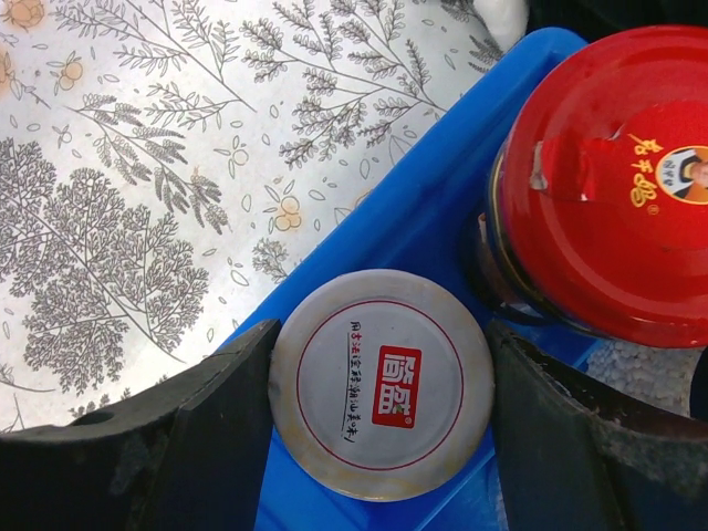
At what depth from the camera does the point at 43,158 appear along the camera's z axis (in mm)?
266

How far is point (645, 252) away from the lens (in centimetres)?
8.8

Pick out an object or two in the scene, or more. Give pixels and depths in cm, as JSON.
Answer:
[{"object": "white-lidded jar", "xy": [381, 387], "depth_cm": 12.5}, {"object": "red-lidded jar", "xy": [668, 183], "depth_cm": 8.8}]

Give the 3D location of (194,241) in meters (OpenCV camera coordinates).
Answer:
(-0.082, -0.012, 0.251)

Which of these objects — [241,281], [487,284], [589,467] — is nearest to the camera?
[589,467]

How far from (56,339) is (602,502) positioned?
0.27 m

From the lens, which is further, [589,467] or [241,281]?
[241,281]

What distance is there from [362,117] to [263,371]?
0.16 meters

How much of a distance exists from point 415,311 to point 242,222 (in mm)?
146

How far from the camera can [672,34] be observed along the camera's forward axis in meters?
0.09

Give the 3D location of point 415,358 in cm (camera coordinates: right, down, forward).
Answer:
(1.6, 2.5, 12.5)

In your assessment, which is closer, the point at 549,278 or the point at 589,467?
the point at 589,467

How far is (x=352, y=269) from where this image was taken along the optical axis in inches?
6.18

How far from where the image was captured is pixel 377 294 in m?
0.13

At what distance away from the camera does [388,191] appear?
15.5cm

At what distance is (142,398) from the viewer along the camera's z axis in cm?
9.0

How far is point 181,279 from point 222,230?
0.03 metres

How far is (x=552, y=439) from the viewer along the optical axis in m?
0.08
